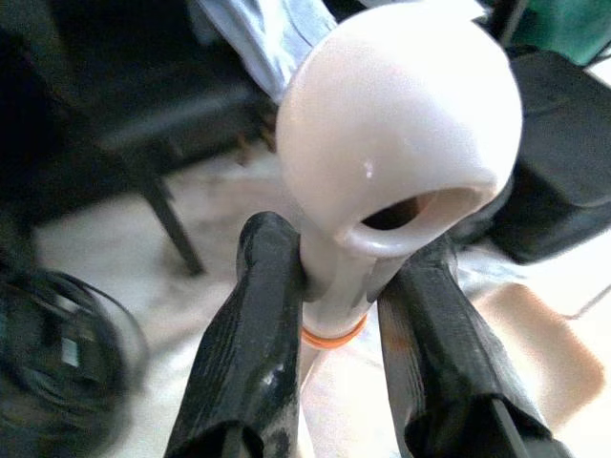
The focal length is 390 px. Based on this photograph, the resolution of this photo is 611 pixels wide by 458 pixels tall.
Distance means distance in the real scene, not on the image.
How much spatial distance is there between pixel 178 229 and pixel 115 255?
246mm

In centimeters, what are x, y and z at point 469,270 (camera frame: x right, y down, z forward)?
(36.2, 9.5, 87.6)

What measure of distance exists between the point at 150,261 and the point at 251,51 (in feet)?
1.85

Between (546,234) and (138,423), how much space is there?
89.7 cm

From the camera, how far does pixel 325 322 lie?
4.02 inches

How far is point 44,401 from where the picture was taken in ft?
1.69

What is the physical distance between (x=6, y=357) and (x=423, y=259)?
1.869 ft

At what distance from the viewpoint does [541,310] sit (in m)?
0.82

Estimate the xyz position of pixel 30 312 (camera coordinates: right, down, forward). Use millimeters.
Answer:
(-378, 114, 521)

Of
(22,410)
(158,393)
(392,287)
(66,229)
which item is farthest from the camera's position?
(66,229)

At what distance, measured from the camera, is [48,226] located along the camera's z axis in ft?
3.04

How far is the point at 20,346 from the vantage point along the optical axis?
487 millimetres

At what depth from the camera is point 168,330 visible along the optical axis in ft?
2.65

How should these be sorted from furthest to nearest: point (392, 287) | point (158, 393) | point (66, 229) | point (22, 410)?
point (66, 229) → point (158, 393) → point (22, 410) → point (392, 287)

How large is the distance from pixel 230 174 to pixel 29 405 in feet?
2.15

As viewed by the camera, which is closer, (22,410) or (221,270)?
(22,410)

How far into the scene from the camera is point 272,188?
3.257ft

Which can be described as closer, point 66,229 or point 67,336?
point 67,336

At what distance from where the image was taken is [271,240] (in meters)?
0.08

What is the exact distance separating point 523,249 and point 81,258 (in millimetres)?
1002

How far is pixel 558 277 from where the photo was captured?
0.87 m

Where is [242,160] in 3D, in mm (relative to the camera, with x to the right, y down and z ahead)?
(-178, -183, 1046)

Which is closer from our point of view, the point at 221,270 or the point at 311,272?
the point at 311,272
